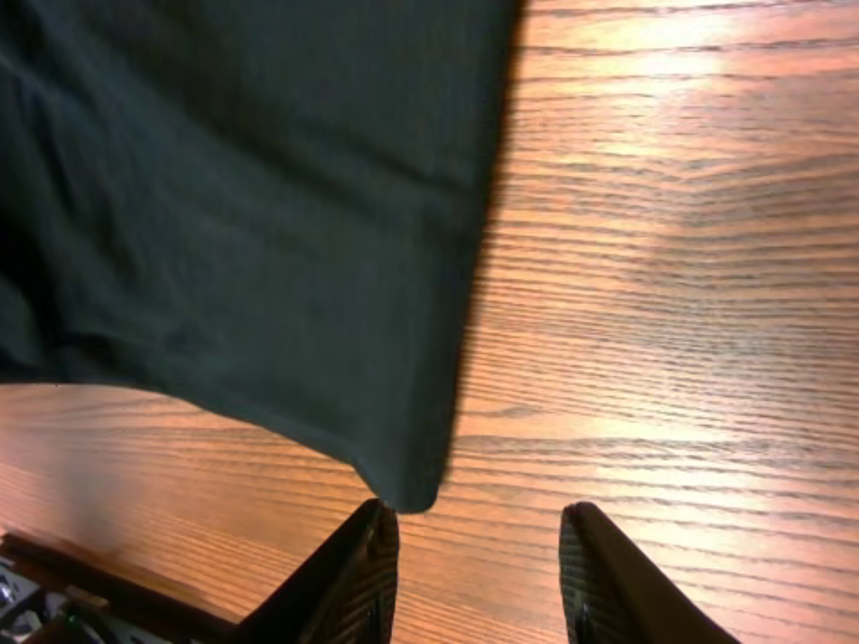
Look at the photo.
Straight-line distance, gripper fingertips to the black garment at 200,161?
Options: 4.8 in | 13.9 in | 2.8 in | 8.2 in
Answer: 8.2 in
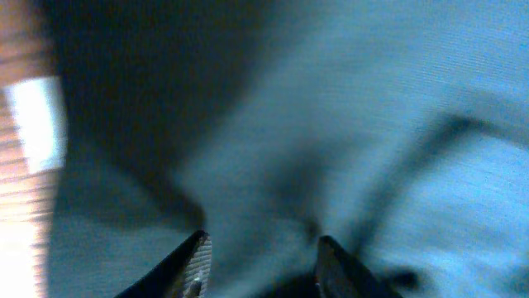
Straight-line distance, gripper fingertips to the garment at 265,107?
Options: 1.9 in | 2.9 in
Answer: 1.9 in
